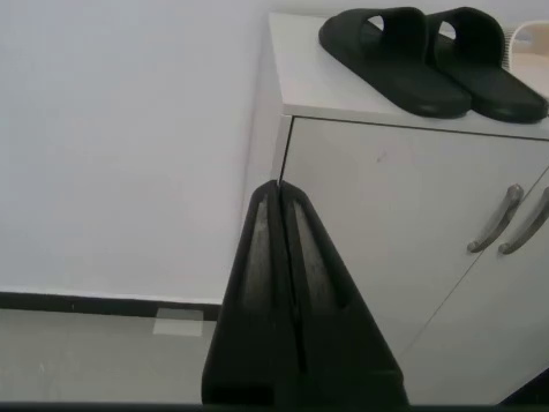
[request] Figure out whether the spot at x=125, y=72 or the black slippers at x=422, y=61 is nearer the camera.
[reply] Between the spot at x=125, y=72 and the black slippers at x=422, y=61, the nearer to the camera turns out to be the black slippers at x=422, y=61.
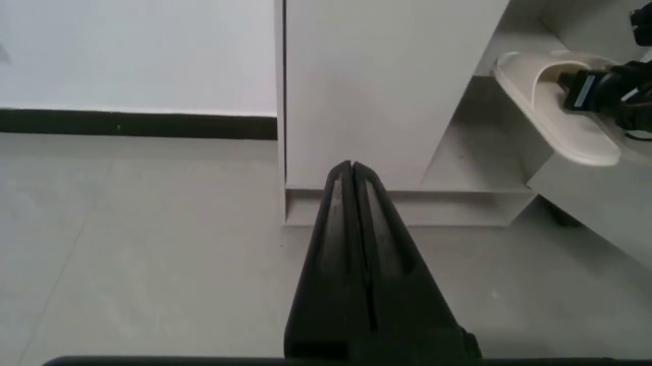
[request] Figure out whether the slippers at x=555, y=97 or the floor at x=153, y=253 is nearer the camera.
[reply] Between the slippers at x=555, y=97 and the floor at x=153, y=253, the nearer to the camera turns out to be the slippers.
